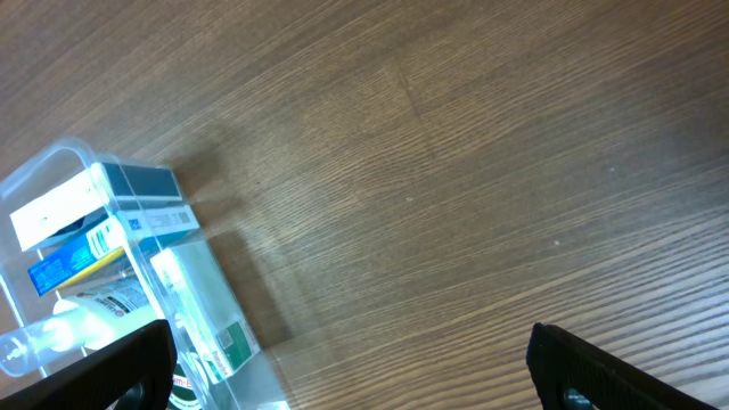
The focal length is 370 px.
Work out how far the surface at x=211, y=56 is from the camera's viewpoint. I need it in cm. About 35.1cm
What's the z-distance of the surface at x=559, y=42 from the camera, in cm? About 28.3cm
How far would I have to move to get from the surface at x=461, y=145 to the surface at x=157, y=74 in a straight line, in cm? About 30.3cm
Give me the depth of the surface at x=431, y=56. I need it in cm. About 30.5cm
